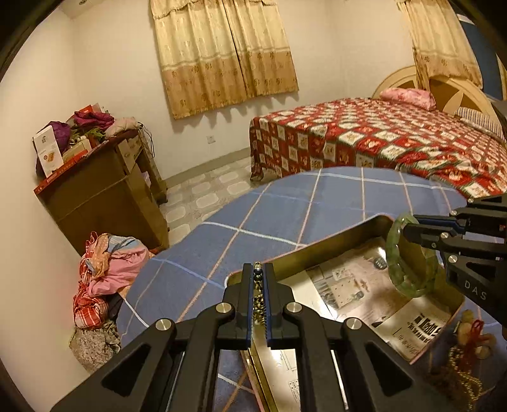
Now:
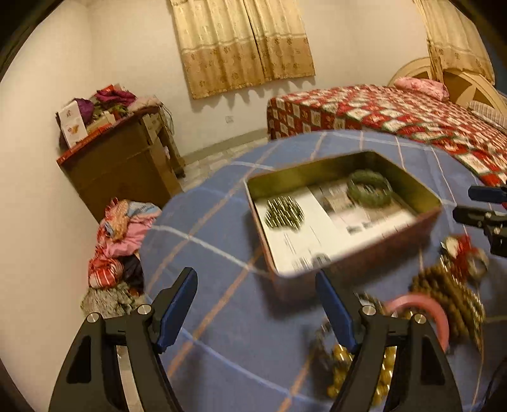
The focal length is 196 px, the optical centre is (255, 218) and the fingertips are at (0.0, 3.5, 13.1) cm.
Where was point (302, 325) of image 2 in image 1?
out of view
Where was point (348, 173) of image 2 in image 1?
[356, 245]
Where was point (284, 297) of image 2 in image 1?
out of view
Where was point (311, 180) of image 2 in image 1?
[311, 261]
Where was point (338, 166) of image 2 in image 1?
[344, 241]
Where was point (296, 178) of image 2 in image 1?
[290, 263]
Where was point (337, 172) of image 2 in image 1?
[342, 246]
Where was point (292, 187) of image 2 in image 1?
[285, 273]
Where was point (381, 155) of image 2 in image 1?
[394, 220]
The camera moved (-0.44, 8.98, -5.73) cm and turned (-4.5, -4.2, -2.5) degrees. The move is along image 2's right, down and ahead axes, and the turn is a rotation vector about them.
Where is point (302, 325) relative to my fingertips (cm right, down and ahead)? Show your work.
Same point in image 1: out of view, so can't triangulate
Depth ≈ 14.1 cm
Right of the camera ≈ 3.9 cm
Down from the camera ≈ 8.9 cm
From the fingertips = (right, down, depth) - fingertips = (3.9, 8.9, 14.1) - (0.0, 3.5, 13.1) = (3.9, 5.4, 1.0) cm
Would closing now pinch that exact spot? no
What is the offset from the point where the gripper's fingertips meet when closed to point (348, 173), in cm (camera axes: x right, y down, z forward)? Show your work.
Same point in image 1: (356, 245)
Lens distortion: too large to triangulate
Depth ≈ 27.0 cm
Right of the camera ≈ 14.3 cm
Down from the camera ≈ -6.9 cm
From the fingertips = (right, down, depth) - fingertips = (14.3, -6.9, 27.0) - (0.0, 3.5, 13.1) = (14.3, -10.4, 13.9) cm
Would closing now pinch that exact spot? no
